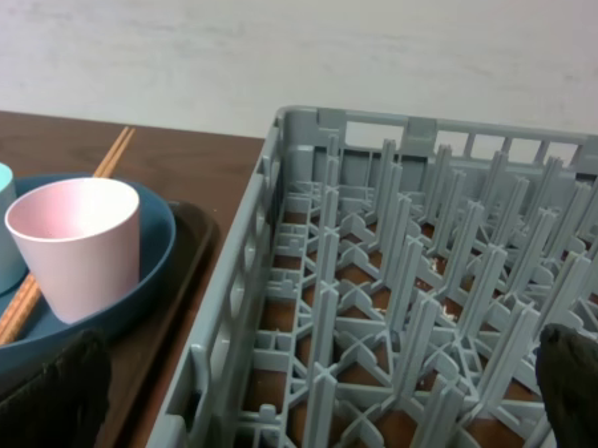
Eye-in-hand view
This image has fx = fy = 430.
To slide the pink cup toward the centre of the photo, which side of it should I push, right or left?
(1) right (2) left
(2)
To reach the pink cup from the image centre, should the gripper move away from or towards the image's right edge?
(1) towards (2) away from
(2)
